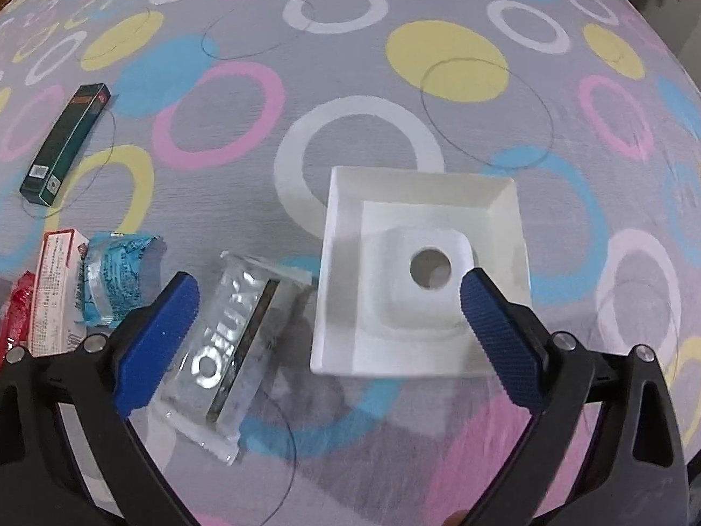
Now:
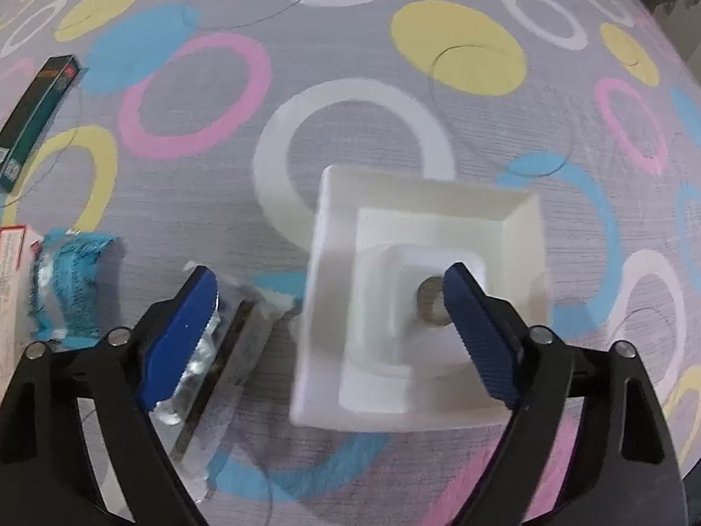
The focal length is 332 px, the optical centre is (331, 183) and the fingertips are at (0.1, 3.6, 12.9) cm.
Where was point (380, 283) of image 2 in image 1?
[384, 262]
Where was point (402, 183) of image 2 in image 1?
[398, 179]
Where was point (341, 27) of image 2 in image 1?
[342, 51]
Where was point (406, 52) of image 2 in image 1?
[400, 70]
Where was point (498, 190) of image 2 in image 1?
[481, 180]
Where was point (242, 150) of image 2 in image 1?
[264, 159]
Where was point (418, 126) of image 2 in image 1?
[412, 132]
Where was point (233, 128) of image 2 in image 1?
[254, 142]
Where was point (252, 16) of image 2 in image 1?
[264, 45]
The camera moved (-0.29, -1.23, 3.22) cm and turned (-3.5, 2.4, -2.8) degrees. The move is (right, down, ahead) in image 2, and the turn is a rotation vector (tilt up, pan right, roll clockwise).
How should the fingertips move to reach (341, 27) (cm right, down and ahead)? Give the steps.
Match in image 1: (342, 51)
Lens distortion: small
Corrected for the turn = (342, 51) rotated by (3.5, -2.4, 2.8) degrees = (335, 27)
Shift in x = 335 - 341 = -6 px, too small to triangulate
Depth by eye ≈ 22.1 cm
Right of the camera ≈ 0.7 cm
Down from the camera ≈ -11.2 cm
From the fingertips = (right, down, depth) - fingertips = (0.7, -11.2, 22.1) - (0.1, 3.6, 12.9) = (0.6, -14.8, 9.2) cm
Would closing now pinch that exact spot? no
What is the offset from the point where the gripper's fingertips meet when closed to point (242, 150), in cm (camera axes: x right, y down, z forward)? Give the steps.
Match in image 1: (264, 159)
Lens distortion: too large to triangulate
Depth by eye ≈ 17.0 cm
Right of the camera = (x - centre x) · depth / focal length = (242 - 331) · 17.0 / 332 = -4.6 cm
Down from the camera = (y - centre y) · depth / focal length = (150 - 183) · 17.0 / 332 = -1.7 cm
From the fingertips = (right, down, depth) - fingertips = (-4.6, -1.7, 17.0) - (0.1, 3.6, 12.9) = (-4.7, -5.3, 4.1) cm
Would closing now pinch that exact spot? no
